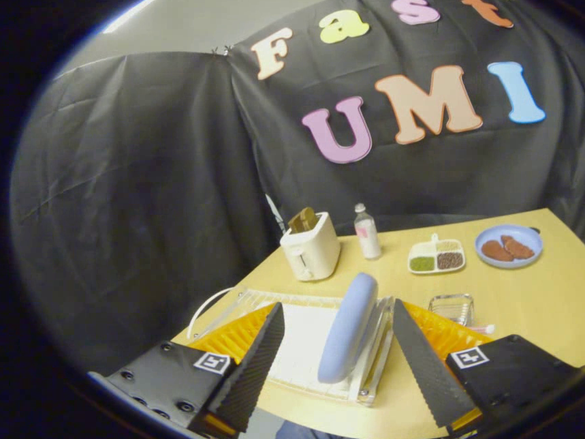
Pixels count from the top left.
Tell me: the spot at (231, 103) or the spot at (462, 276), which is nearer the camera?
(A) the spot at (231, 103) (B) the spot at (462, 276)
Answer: B
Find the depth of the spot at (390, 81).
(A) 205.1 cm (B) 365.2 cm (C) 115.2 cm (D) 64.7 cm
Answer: D
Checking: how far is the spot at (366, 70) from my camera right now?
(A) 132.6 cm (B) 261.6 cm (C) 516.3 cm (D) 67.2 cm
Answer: D
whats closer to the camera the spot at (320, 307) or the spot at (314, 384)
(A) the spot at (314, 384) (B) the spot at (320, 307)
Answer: A
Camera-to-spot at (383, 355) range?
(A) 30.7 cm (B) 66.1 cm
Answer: A
